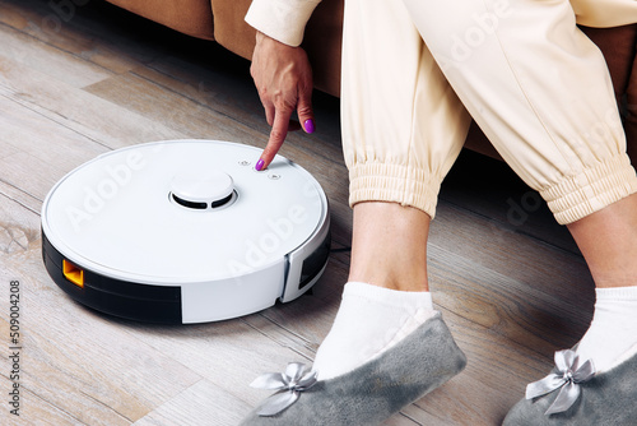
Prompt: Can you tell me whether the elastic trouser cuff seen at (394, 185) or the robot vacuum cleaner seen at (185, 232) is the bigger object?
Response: robot vacuum cleaner

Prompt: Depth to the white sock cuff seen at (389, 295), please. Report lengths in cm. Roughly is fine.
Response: 121

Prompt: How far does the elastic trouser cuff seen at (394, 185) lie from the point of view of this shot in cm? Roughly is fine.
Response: 123

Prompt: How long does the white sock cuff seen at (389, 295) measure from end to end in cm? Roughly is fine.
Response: 10

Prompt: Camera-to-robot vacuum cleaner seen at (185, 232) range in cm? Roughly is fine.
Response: 138

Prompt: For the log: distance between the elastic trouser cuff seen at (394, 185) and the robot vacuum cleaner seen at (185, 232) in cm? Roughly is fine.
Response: 29

